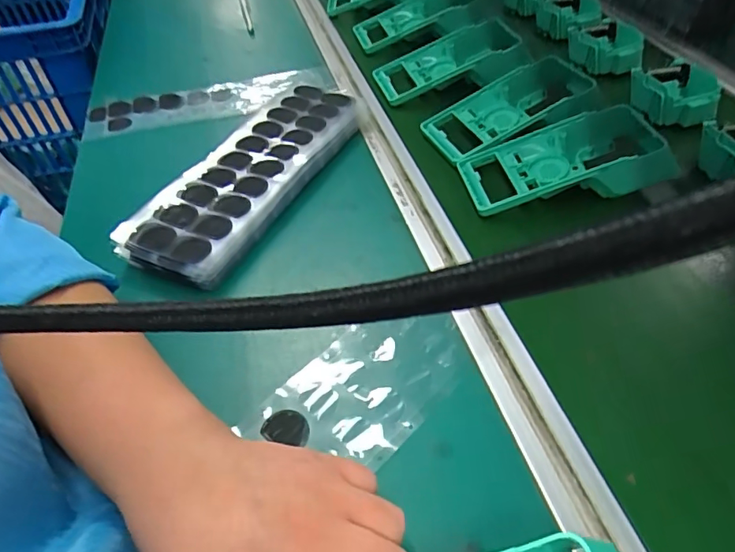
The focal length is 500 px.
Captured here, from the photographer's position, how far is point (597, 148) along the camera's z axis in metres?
0.501

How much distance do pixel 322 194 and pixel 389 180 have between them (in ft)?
0.221

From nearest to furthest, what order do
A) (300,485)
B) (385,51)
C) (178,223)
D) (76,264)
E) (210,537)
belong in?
(210,537), (300,485), (76,264), (178,223), (385,51)

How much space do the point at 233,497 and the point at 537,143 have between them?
0.418 m

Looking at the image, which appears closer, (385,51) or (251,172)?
(251,172)

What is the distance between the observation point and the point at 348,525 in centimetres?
22.4

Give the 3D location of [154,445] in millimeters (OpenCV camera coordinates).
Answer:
(-96, 76, 226)

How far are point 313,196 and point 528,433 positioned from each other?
0.927 ft

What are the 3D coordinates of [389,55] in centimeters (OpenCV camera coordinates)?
(3.2, -31.2, 71.0)

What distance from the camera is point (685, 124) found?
0.538 m

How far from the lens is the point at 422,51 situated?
27.94 inches

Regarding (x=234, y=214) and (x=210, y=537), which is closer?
(x=210, y=537)

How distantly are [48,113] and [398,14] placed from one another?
0.548 metres

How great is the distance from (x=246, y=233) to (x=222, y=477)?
233 mm

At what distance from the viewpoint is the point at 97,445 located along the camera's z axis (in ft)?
0.757

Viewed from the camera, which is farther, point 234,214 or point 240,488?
point 234,214

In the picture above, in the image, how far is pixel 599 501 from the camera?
28.1 centimetres

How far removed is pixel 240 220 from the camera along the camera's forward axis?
1.365 ft

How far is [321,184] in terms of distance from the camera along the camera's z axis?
0.486m

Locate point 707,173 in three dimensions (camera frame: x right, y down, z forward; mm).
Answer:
(324, -98, 480)

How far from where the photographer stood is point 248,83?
2.104 feet

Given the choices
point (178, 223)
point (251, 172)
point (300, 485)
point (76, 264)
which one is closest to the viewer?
point (300, 485)

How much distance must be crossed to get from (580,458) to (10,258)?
0.349 meters
